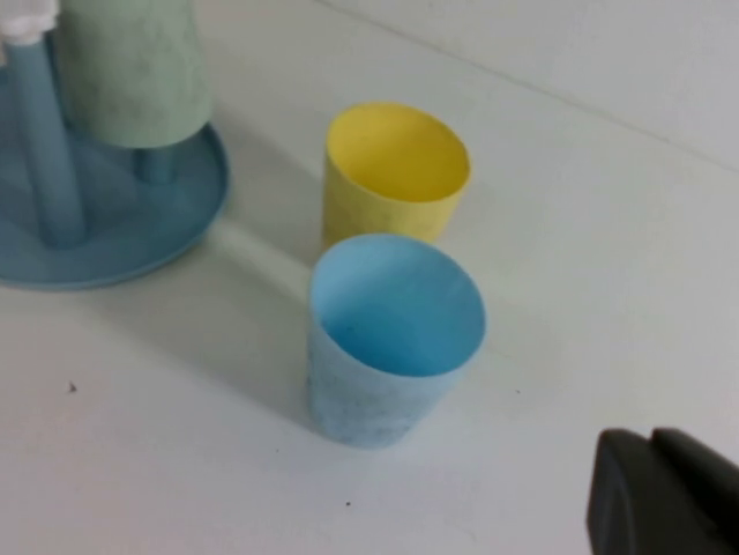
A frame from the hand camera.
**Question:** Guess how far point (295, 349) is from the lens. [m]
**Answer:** Roughly 0.376 metres.

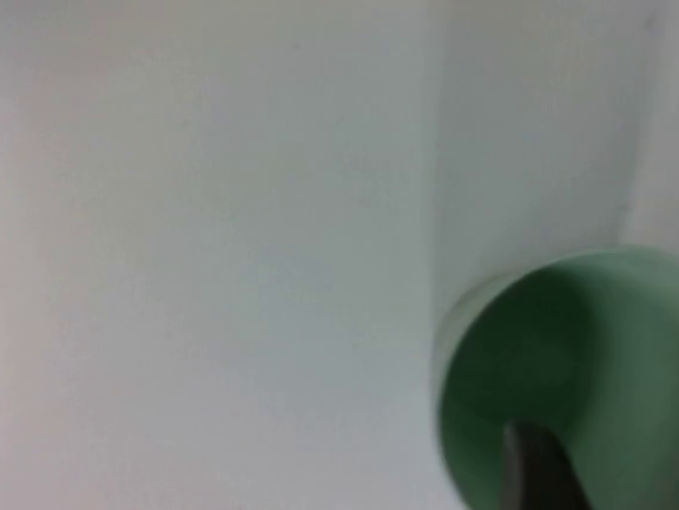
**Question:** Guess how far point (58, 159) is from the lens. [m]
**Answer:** Roughly 0.250 metres.

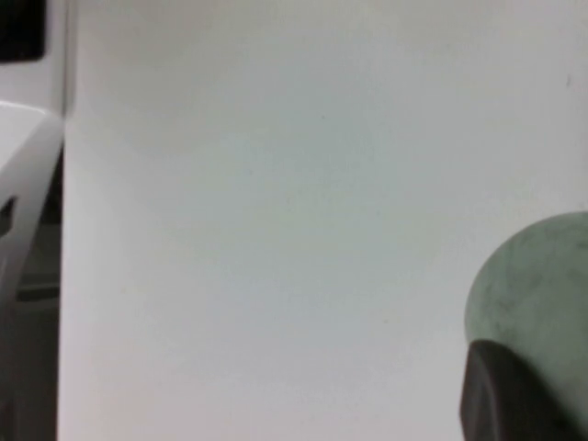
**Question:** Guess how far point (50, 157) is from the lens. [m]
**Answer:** Roughly 0.289 metres.

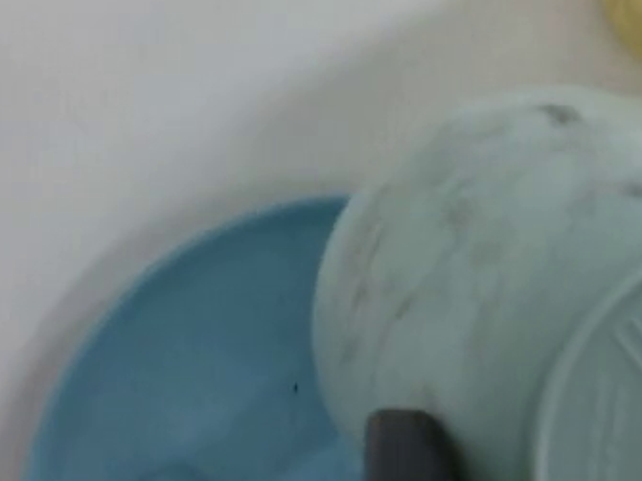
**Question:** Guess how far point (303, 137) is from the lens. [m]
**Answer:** Roughly 0.349 metres.

